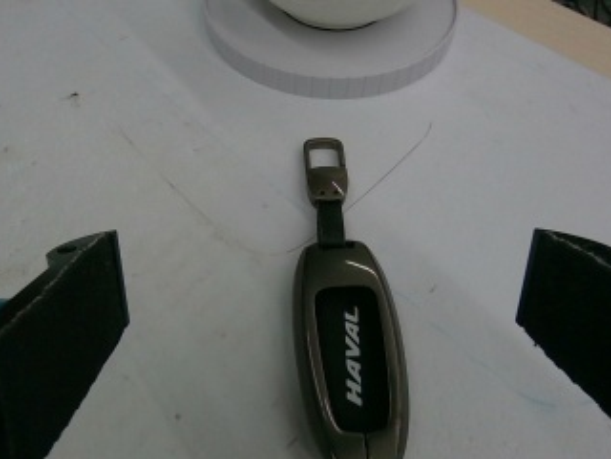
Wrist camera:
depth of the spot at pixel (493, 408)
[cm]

About 16.5 centimeters.

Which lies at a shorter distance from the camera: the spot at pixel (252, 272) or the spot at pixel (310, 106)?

The spot at pixel (252, 272).

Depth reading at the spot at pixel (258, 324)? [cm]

About 17.5 centimeters.

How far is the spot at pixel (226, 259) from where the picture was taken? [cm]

About 18.9 centimeters.

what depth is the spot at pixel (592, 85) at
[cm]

About 26.3 centimeters.

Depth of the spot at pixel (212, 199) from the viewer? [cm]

About 20.5 centimeters.

